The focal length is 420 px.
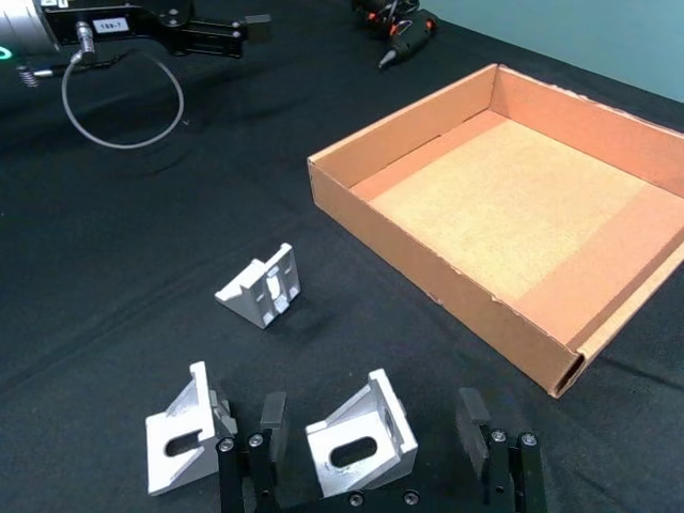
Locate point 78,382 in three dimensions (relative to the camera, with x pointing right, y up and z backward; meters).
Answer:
(-0.143, -0.068, -0.227)

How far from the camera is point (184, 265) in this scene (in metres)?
0.28

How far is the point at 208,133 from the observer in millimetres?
386

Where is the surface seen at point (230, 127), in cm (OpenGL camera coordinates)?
(-10.3, 12.1, -39.1)

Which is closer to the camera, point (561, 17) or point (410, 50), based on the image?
point (410, 50)

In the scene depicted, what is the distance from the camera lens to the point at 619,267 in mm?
255

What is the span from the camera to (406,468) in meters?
0.18

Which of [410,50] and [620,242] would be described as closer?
[620,242]

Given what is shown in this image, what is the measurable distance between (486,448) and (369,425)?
0.07 m

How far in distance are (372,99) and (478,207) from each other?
17.7cm

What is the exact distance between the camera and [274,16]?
1.900 feet

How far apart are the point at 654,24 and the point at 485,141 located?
29.8 cm

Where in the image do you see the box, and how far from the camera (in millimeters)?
[514,202], 298 millimeters

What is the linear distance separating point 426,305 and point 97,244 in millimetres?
232

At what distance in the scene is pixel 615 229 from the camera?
27.7cm

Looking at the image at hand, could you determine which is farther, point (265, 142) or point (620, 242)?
point (265, 142)

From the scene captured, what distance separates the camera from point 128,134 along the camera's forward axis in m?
0.39

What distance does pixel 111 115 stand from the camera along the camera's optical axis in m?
0.41
